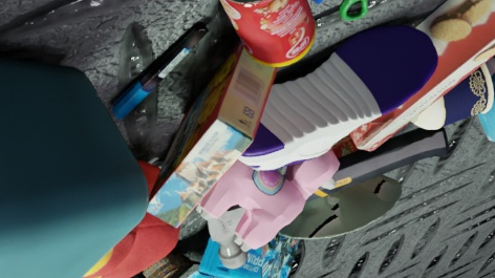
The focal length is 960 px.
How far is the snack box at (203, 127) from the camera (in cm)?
88.2
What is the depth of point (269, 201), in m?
1.061
